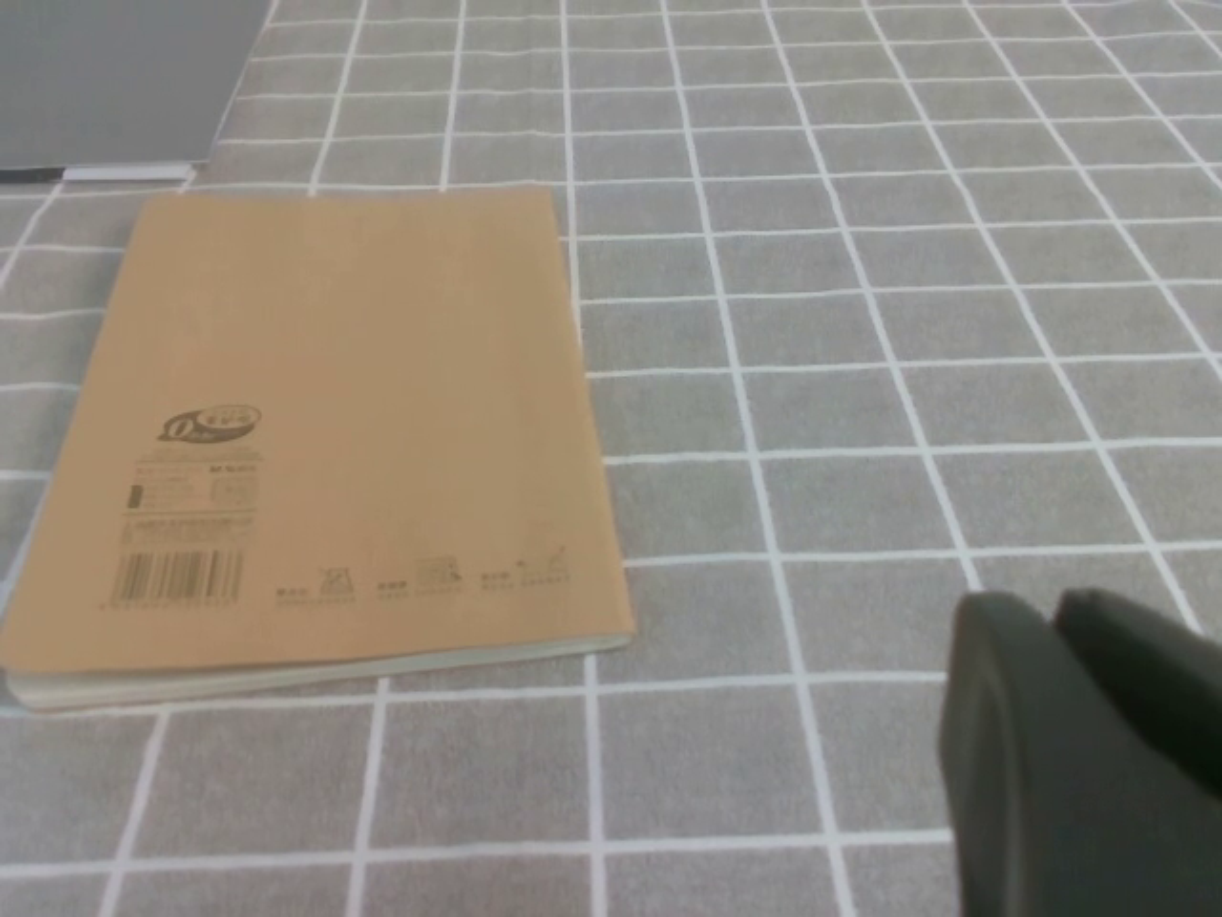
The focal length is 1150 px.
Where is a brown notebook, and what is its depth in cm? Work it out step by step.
Pixel: (342, 421)
Edge pixels: (59, 459), (589, 399)
Span in pixels = sqrt((589 - 59)^2 + (459 - 399)^2) = 533 px
True span ≈ 15.3 cm
Distance from the camera = focal length * true span / span in pixels = 1150 * 15.3 / 533 = 33.0 cm
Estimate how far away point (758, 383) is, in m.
0.363
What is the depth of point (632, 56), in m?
0.537
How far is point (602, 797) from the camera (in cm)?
25.4
